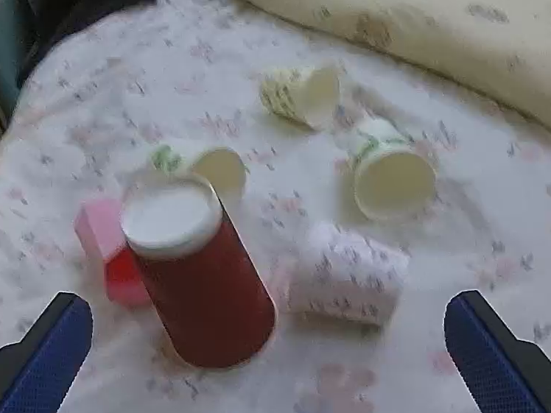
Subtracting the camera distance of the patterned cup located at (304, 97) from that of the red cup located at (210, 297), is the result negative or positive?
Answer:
negative
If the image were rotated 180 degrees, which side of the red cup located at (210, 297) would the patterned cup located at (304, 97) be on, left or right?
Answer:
left
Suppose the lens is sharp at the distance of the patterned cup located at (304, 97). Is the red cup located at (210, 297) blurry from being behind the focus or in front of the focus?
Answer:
in front of the focus
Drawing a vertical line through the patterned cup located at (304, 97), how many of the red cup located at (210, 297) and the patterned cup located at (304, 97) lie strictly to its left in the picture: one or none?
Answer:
one
